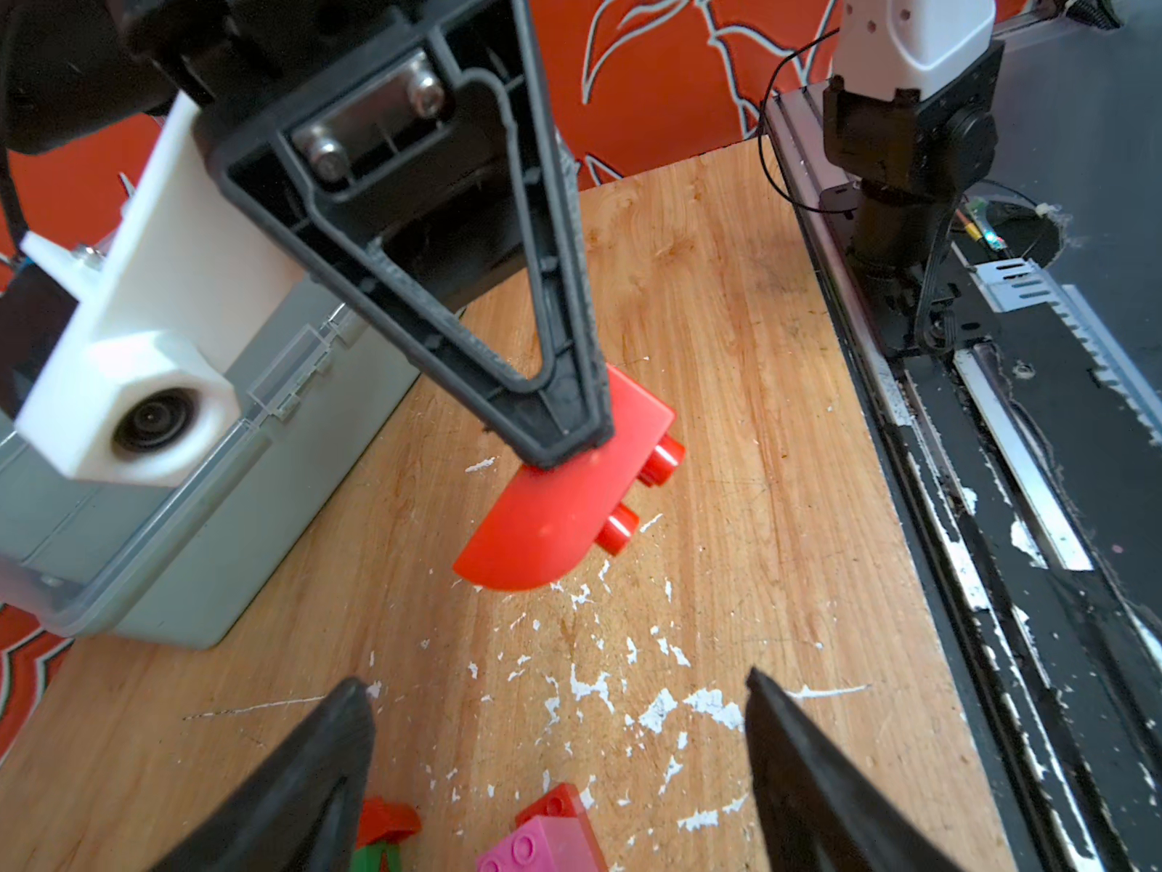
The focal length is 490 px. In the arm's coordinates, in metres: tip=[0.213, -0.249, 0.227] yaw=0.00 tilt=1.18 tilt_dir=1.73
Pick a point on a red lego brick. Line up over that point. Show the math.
Red lego brick: at (560, 514)
Going straight down, the gripper lands at: (696, 791)
Offset right in the image ≈ 0.009 m, ignoring height (the point only appears left of the landing spot because of the viewpoint)
Offset up in the image ≈ 0.027 m
Image right, in the arm's axes = (cos(yaw), sin(yaw)) = (cos(0.00), sin(0.00)) = (1.000, 0.000)
Image up, in the arm's axes = (-sin(yaw), cos(yaw)) = (0.000, 1.000)
Move = offset right × image right + offset up × image up = 0.009 × (1.000, 0.000) + 0.027 × (0.000, 1.000) = (0.009, 0.027) m
Goal = tip + move = (0.213, -0.249) + (0.009, 0.027) = (0.222, -0.222) m
Distance to move = √(0.009² + 0.027²) = 0.028 m
Lined up before the move (within 0.02 m)? 0.028 ≥ 0.02, so no
